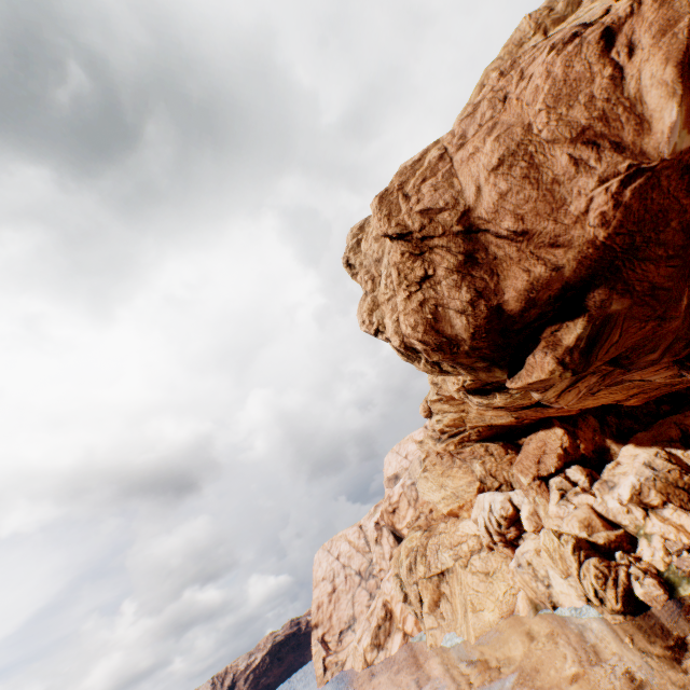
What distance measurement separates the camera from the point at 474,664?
42.9 m

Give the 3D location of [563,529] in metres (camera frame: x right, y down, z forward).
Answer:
(25.75, 21.81, 40.69)

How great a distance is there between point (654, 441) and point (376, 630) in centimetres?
6783

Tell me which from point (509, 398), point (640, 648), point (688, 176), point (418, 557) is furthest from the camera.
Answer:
point (418, 557)

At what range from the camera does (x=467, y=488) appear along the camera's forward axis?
63.4 metres

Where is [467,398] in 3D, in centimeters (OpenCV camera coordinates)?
(1665, 726, 4694)

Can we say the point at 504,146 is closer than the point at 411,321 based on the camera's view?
Yes

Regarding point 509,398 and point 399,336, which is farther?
point 509,398

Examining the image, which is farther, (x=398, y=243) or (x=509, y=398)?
(x=509, y=398)

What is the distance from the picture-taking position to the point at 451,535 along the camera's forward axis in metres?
65.6

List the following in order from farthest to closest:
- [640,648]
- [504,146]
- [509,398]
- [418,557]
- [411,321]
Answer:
[418,557] → [509,398] → [640,648] → [411,321] → [504,146]

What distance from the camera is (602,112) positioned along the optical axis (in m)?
13.3

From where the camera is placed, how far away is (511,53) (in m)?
26.7

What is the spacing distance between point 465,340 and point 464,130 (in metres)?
11.5

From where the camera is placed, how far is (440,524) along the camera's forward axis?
69.7 metres

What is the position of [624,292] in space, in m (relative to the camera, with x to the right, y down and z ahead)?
(12.56, -2.35, 15.49)

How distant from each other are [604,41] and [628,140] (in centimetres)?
428

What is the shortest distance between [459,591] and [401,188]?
63.8 m

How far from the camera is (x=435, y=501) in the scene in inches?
2793

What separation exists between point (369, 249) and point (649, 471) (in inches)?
1525

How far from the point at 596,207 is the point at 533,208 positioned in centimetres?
233

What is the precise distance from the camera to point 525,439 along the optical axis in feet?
186

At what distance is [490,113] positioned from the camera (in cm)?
1789
